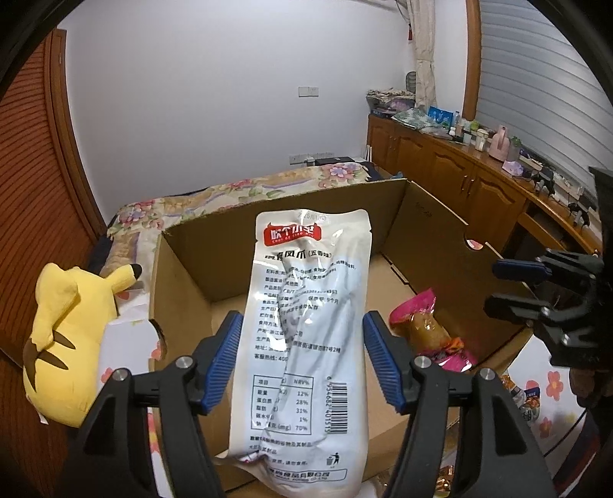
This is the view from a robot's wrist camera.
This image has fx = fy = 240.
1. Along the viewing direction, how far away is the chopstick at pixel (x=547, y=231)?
I'd need a view that shows the chopstick, and this one doesn't.
